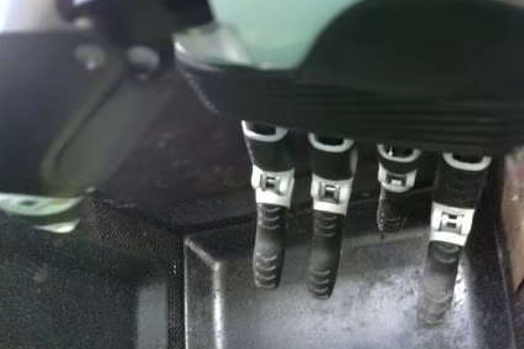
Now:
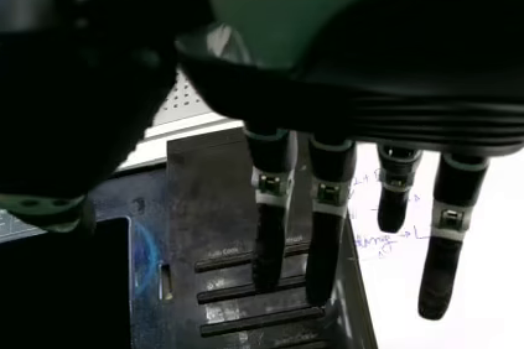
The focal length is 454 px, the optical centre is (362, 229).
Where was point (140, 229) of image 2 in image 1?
out of view
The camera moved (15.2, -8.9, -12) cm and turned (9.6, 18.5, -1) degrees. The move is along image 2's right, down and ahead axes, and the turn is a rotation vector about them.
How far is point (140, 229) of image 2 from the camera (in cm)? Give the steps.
In image 1: out of view, so can't triangulate
Depth by eye ≈ 26.8 cm
